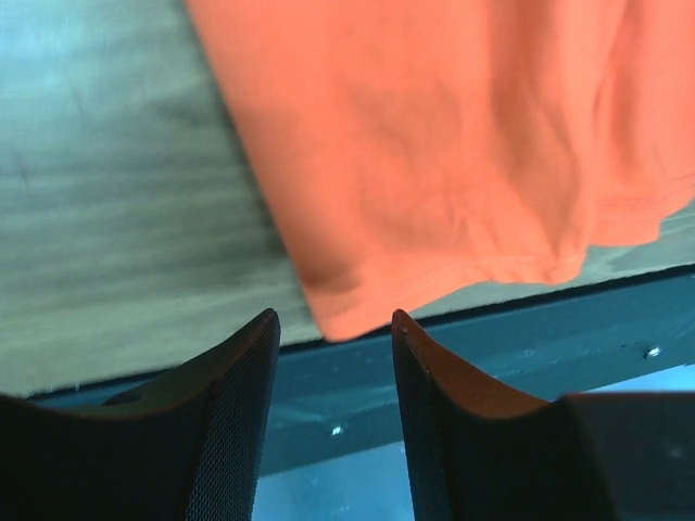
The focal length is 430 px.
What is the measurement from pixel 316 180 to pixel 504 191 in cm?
7.2

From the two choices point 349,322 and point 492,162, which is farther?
point 349,322

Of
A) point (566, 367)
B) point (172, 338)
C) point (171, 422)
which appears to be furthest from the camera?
point (566, 367)

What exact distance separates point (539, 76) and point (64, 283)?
0.529 ft

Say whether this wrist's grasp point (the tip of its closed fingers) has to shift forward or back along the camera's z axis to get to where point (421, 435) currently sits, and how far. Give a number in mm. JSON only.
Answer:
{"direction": "back", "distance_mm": 59}

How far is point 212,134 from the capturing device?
0.378ft

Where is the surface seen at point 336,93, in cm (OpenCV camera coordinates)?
(-0.4, -4.7, 11.7)

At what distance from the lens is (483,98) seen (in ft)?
0.431

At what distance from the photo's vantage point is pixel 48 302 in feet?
0.453

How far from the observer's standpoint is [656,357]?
32.7 cm

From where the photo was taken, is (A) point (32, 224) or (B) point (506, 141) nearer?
(A) point (32, 224)

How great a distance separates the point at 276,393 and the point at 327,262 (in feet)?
0.309

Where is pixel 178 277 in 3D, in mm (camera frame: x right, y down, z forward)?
(-59, 4, 146)

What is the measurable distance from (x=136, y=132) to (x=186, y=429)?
79 millimetres

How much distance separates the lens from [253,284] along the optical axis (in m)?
0.159

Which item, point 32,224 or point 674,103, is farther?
point 674,103

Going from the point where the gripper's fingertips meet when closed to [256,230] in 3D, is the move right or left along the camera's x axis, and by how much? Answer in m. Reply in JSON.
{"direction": "left", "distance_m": 0.025}

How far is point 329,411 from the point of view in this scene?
0.241 m

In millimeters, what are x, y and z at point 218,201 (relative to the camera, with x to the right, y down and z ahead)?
(-40, -20, 130)

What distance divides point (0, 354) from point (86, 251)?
58mm

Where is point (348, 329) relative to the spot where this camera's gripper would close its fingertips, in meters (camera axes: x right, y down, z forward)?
(0.005, 0.007, 0.026)

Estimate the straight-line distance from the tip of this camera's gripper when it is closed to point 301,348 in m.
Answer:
0.054

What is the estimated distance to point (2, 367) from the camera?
152mm

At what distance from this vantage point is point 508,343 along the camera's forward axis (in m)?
0.246

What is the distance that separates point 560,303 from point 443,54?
0.543 feet

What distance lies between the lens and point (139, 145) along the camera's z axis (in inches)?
4.40

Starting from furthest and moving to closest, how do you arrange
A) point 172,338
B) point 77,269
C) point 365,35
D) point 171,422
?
point 172,338 → point 77,269 → point 365,35 → point 171,422
